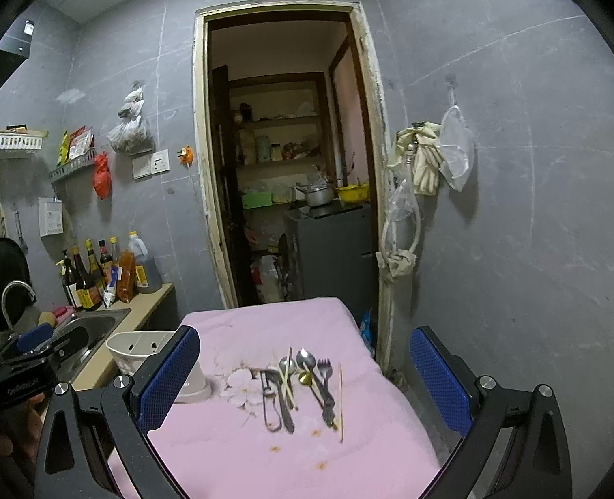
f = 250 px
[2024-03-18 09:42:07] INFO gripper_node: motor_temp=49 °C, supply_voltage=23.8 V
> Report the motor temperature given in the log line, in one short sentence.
The motor temperature is 49 °C.
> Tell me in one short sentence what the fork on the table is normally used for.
It is normally used for picking up food and eating it.
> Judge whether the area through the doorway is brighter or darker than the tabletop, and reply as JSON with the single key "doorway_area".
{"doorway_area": "darker"}
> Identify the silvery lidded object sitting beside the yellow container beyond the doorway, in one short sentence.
It is a metal cooking pot.
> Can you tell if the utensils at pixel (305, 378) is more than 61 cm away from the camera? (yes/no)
No.
